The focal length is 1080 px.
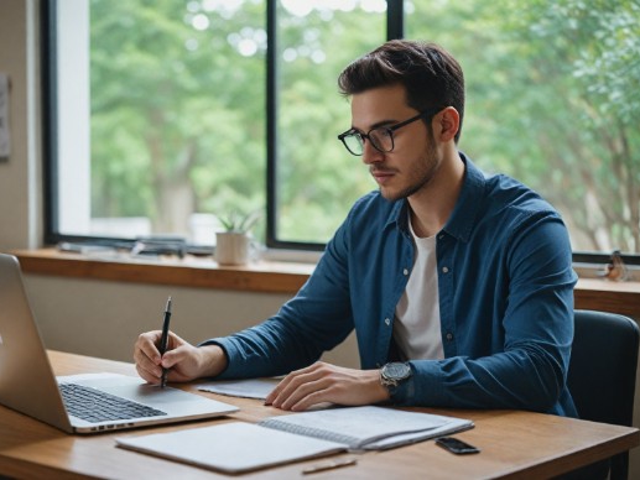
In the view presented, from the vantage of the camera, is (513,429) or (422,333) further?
(422,333)

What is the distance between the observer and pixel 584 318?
7.03 ft

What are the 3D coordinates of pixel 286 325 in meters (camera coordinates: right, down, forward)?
(-0.07, 0.19, 2.36)

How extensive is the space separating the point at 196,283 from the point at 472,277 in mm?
1477

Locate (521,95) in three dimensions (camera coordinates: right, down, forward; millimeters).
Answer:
(1333, -953, 7150)

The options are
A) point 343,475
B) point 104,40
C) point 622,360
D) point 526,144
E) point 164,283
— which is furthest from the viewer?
point 104,40

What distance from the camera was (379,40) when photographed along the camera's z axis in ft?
30.0

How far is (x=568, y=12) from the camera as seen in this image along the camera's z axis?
4.73 metres

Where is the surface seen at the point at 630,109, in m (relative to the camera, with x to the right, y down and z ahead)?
(0.98, -0.41, 3.43)

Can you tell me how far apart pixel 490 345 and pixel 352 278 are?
0.37 metres

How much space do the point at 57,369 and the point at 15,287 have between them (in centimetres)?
65

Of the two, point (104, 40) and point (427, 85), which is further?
point (104, 40)

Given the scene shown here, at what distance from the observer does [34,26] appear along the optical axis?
400 centimetres

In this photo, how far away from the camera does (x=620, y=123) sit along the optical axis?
519cm

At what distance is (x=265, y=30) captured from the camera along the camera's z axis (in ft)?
11.6

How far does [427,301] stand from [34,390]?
850mm

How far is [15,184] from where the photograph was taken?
13.2 ft

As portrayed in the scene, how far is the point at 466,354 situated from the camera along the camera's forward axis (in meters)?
2.15

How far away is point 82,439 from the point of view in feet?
5.38

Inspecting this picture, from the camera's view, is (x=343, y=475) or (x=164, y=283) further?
(x=164, y=283)

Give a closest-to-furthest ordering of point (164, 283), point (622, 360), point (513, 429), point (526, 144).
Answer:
point (513, 429) → point (622, 360) → point (164, 283) → point (526, 144)

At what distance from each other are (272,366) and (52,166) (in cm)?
211

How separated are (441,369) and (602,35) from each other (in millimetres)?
1948
